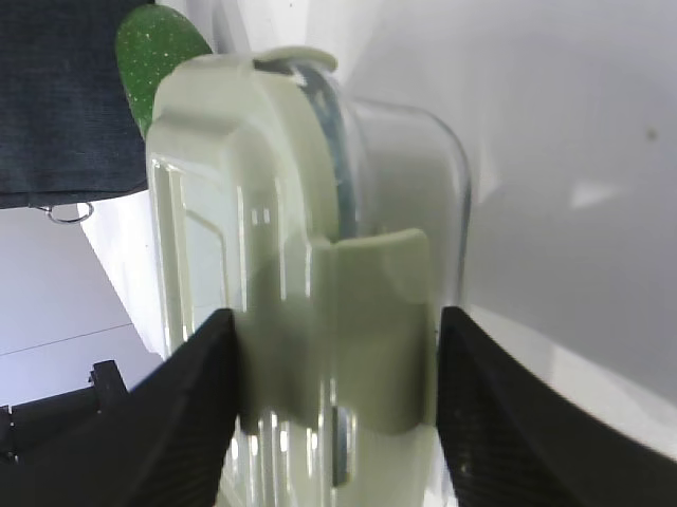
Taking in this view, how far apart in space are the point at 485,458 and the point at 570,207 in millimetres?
55

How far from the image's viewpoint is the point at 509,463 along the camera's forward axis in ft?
0.240

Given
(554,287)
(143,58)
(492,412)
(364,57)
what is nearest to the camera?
(492,412)

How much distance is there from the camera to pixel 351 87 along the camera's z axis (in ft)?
0.546

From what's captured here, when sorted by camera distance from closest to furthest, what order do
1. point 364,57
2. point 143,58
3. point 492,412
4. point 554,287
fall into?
point 492,412, point 554,287, point 364,57, point 143,58

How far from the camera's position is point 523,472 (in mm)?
68

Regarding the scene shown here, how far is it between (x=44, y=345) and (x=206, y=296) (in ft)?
4.224

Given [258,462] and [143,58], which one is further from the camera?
[143,58]

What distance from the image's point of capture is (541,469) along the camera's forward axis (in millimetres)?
63

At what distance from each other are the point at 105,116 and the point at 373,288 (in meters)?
0.268

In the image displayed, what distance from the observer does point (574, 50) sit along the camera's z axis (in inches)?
4.07

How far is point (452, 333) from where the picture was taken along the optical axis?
0.103 m

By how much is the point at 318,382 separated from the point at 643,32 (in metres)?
0.086

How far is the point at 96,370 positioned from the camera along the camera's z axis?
0.606 meters

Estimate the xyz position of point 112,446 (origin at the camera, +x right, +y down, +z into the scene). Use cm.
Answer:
(-3.0, 2.8, 6.8)

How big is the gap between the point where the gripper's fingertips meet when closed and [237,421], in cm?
2.9

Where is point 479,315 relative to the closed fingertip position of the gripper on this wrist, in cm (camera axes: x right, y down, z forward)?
(3.8, -0.4, 1.7)

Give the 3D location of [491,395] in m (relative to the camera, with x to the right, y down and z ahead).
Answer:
(0.024, 0.025, 0.082)

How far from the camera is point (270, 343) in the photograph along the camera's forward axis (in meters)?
0.105

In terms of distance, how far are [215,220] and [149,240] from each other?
1.134 feet

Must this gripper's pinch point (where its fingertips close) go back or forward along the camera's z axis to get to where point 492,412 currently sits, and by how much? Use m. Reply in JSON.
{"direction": "back", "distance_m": 0.040}

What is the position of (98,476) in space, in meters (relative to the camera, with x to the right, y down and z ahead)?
(-0.028, 0.028, 0.061)

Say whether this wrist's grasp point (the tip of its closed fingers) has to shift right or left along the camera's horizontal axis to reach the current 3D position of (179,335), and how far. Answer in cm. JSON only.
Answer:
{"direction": "left", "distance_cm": 4.8}

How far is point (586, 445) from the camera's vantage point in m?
0.068

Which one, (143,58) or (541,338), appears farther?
(143,58)

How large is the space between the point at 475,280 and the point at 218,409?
74mm
